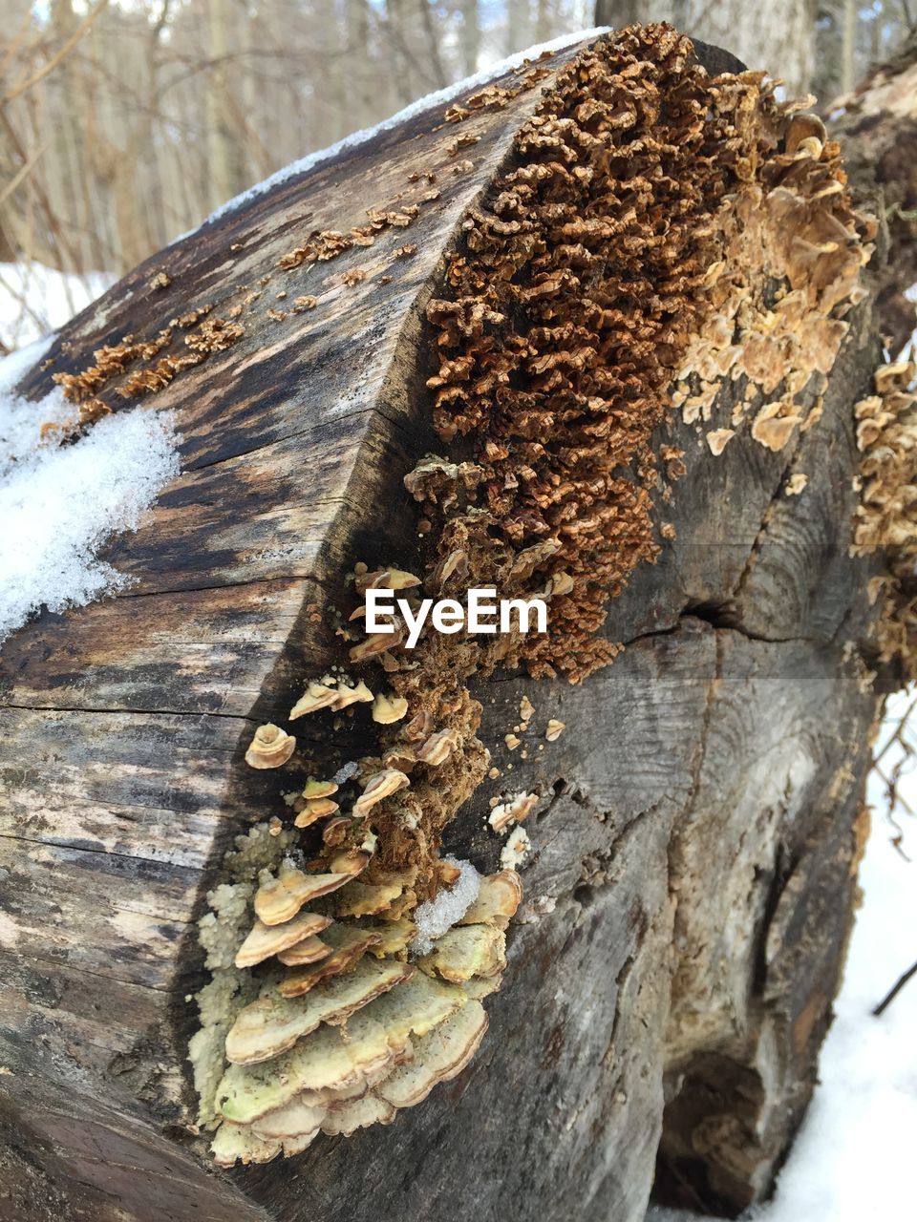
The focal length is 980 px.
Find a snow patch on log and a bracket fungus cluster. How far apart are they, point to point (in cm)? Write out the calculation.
Snow patch on log: pixel (445, 907), depth ≈ 32.6 cm
Bracket fungus cluster: pixel (524, 359), depth ≈ 34.4 cm
Gap in the image plane ≈ 19.0 cm
Depth gap = 34.4 − 32.6 = 1.8 cm
Total distance = √(gap in the image plane² + depth gap²) = √(19.0² + 1.8²) = 19.1 cm
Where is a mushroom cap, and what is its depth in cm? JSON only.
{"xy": [307, 1011], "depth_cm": 26.5}
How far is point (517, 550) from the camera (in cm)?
34.6
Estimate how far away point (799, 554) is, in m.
0.491
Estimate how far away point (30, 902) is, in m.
0.292
